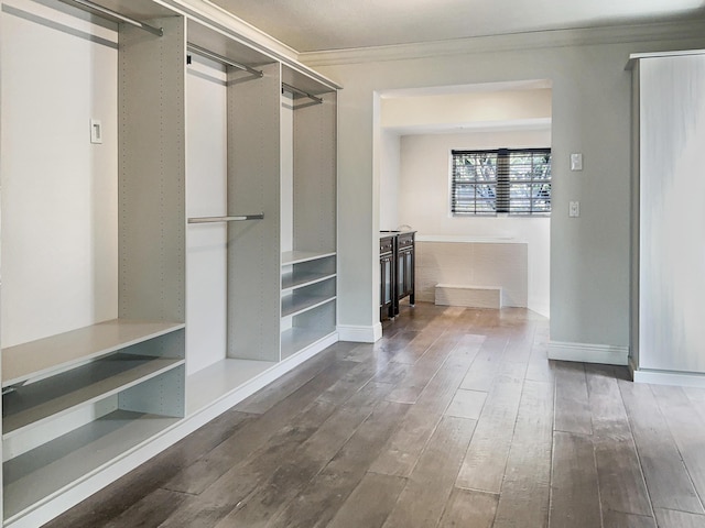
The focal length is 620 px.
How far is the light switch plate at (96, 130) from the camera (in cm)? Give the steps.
Edge pixels: (95, 120), (96, 144)
True size ~ 11.3 cm
Size in the image = sqrt((96 - 95)**2 + (144 - 120)**2) = 24 px
Distance = focal length * true size / size in the image = 620 * 11.3 / 24 = 291.9 cm
